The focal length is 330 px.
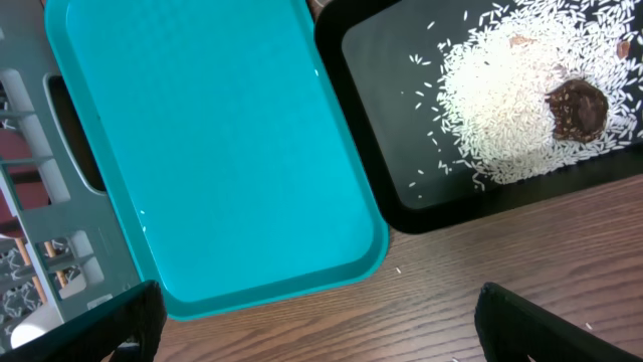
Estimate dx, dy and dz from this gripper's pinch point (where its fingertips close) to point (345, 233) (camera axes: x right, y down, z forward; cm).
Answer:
(2.5, 1.6, 21.1)

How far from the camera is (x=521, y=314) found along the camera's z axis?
74mm

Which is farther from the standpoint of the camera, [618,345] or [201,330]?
[201,330]

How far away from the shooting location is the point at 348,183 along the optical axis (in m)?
0.297

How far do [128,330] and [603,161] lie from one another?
0.965ft

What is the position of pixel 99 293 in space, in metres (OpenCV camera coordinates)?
(-0.234, 0.121, 0.345)

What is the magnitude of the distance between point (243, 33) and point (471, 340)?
1.141 feet

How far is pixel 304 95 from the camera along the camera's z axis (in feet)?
0.978

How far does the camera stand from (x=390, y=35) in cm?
26.5

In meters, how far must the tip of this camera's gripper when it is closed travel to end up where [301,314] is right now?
0.265

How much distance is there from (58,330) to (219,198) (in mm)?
288

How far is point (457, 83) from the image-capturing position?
254 millimetres

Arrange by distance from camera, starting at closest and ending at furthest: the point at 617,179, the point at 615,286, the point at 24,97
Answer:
the point at 617,179
the point at 615,286
the point at 24,97

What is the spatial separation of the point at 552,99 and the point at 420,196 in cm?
11.8

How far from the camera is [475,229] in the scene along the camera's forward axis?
10.52 inches

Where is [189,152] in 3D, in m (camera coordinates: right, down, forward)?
(-0.140, -0.029, 0.353)

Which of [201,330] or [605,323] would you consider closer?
[605,323]

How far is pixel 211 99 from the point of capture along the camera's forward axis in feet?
1.094

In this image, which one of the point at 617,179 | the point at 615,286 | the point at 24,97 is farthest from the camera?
the point at 24,97

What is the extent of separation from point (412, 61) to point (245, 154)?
178 mm

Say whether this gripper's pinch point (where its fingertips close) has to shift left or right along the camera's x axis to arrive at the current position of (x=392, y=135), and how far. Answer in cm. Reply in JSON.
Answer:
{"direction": "right", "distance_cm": 6.3}

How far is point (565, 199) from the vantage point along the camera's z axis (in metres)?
0.243

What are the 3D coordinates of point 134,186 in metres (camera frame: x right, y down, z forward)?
(-0.221, 0.008, 0.389)

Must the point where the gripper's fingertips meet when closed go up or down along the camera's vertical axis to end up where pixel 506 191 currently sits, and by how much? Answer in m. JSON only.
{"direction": "up", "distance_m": 0.025}

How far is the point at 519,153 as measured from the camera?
246 millimetres

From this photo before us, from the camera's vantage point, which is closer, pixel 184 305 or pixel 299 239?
pixel 299 239

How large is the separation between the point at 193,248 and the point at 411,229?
244 mm
